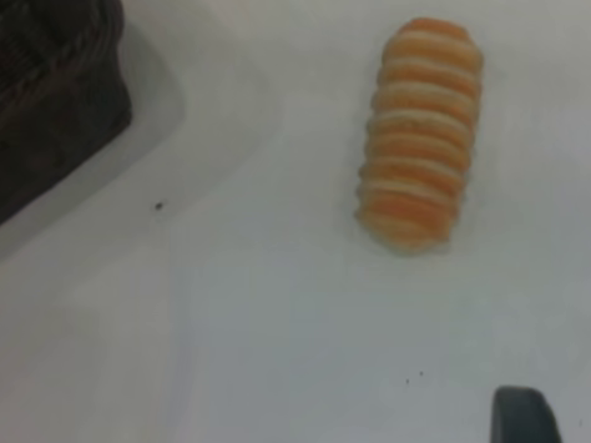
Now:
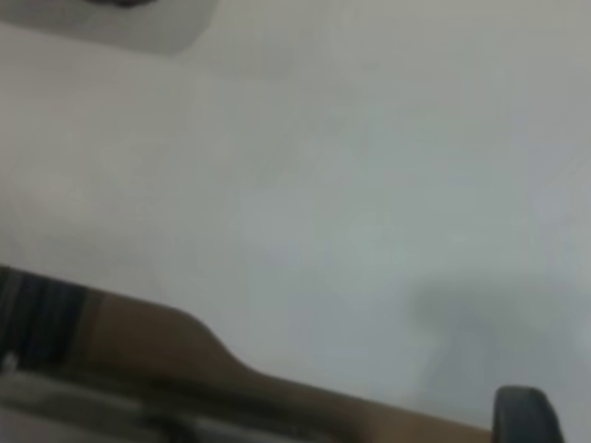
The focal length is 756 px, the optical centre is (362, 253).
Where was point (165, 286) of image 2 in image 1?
out of view
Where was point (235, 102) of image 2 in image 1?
[230, 392]
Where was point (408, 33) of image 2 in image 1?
[403, 297]
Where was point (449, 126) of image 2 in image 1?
[461, 387]
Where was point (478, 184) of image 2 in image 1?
out of view
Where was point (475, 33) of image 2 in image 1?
[472, 288]
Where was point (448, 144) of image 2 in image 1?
[463, 407]
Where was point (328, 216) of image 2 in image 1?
out of view
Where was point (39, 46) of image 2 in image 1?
[30, 363]
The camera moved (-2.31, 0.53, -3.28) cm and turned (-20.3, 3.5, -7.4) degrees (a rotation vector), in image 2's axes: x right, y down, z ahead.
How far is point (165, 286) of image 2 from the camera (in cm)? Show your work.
In image 1: out of view, so can't triangulate
Estimated depth ~ 44.8 cm
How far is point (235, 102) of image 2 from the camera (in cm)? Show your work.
In image 1: (230, 392)
Lens distortion: small
Without the rotation = (230, 392) rotated by (20.3, -3.5, 7.4) degrees = (182, 100)
Parallax in x = 182 - 235 = -53 px
Pixels from centre = 182 - 362 = -180 px
Depth = (focal length * move right - pixels from centre * move ahead) / parallax = (756 * (-2.31) - (-180) * (-3.28)) / (-53) = (-1746.36 - 590.4) / (-53) = -2336.76 / (-53) = 44.1 cm
